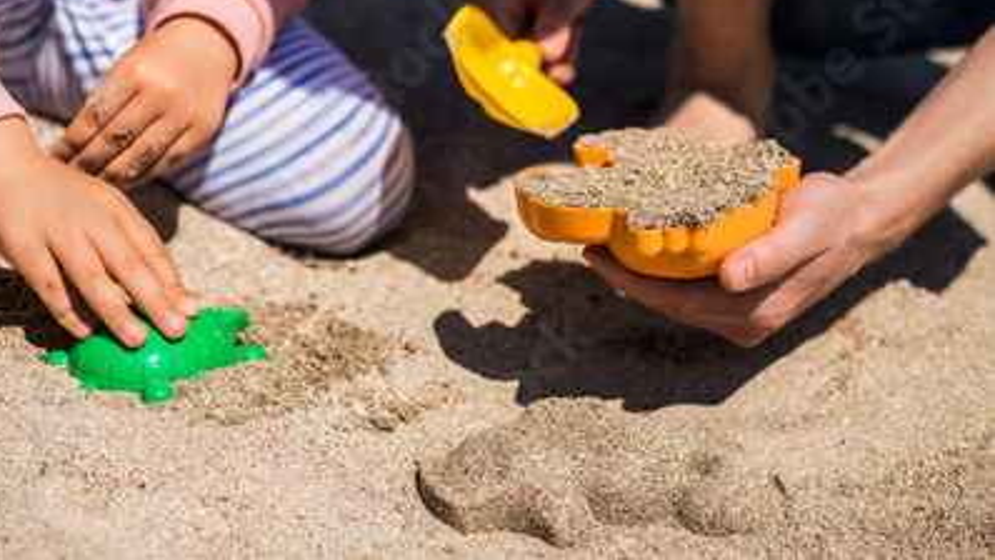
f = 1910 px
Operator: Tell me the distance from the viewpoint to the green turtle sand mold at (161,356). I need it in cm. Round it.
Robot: 103
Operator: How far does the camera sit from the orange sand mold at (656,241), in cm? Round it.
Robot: 98
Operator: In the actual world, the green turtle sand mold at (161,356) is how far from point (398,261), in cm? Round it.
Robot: 23
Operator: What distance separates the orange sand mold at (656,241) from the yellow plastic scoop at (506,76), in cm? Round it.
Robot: 24
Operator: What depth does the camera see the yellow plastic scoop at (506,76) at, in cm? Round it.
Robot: 120
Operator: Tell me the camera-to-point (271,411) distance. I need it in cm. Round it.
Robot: 102
